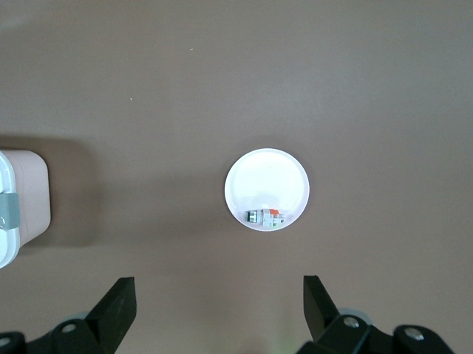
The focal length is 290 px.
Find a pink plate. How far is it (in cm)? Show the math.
Pixel: (265, 185)
Edges: (225, 189), (309, 189)
Size in the image = 309 − 225 = 84 px
True size ≈ 18.6 cm
Depth = focal length × true size ÷ size in the image = 290 × 18.6 ÷ 84 = 64.2 cm
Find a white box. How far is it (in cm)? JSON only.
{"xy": [19, 206], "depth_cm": 52.3}
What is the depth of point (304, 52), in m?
0.59
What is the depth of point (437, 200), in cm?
63.8
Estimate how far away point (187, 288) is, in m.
0.69
